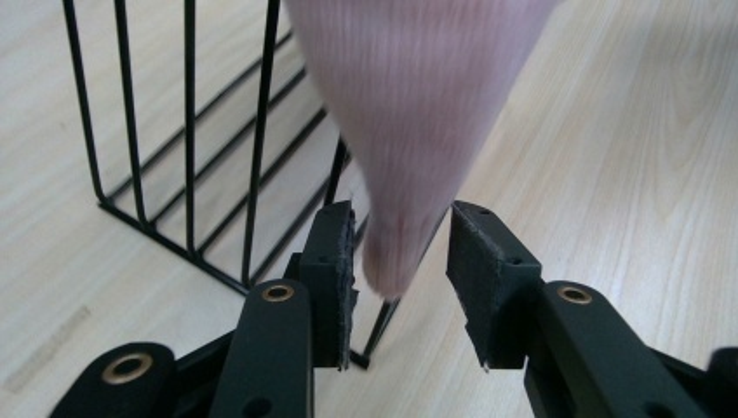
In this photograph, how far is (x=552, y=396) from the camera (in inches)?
2.54

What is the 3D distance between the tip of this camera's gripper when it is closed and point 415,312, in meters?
0.076

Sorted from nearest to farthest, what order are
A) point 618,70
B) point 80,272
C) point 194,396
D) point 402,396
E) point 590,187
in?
point 194,396
point 402,396
point 80,272
point 590,187
point 618,70

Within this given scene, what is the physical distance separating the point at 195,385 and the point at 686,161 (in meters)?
0.281

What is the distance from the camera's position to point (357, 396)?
0.156 metres

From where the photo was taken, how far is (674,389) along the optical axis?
0.048m

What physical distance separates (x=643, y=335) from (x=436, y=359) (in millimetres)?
97

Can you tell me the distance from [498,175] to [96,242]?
0.712ft

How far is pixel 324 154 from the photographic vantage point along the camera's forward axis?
221 millimetres

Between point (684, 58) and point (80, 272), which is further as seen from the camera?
point (684, 58)

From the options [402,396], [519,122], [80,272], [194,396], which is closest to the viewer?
[194,396]

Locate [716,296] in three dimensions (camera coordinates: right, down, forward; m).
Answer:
(0.169, 0.043, 0.182)

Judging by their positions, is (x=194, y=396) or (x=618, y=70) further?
(x=618, y=70)

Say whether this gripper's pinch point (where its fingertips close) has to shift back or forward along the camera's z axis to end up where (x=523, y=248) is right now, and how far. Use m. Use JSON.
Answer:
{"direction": "back", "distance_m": 0.035}

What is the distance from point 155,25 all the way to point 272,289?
0.955 ft

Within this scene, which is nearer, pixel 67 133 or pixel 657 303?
pixel 657 303

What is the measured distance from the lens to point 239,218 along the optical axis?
197mm

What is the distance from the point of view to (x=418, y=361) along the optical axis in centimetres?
16.4

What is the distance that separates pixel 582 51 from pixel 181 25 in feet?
0.979

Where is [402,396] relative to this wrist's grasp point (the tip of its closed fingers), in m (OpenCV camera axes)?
(0.004, 0.072, 0.044)

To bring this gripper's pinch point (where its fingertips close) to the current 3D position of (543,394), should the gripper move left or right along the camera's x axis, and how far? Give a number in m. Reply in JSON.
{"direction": "right", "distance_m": 0.020}

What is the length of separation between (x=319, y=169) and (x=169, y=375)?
0.167m

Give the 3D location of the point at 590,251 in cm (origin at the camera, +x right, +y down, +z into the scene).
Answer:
(11.6, 2.2, 19.3)

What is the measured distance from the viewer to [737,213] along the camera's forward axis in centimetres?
20.7

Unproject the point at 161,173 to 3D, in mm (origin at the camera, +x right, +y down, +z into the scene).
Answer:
(-115, -20, 210)

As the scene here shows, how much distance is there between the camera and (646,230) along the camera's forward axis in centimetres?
20.0

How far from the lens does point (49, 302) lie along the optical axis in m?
0.172
